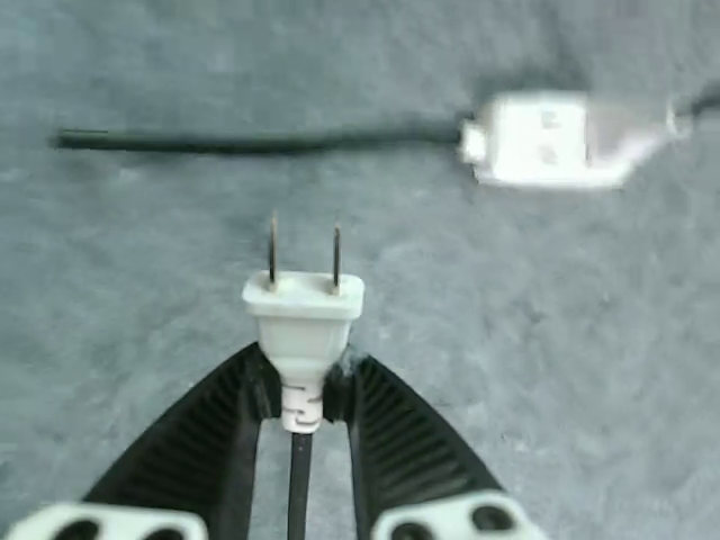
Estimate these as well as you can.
<question>What distance separates the point at [399, 111] from the camera?</question>
<answer>0.203m</answer>
<question>What depth would a depth sensor at the camera report for the point at [69, 110]?</question>
<answer>0.182m</answer>
<question>For my depth test, please say which of the point at [52, 432] and the point at [262, 285] is the farther object.</question>
<answer>the point at [52, 432]</answer>
<question>What is the true 3D distance from the point at [69, 110] to the point at [52, 432]?</question>
<answer>0.114m</answer>
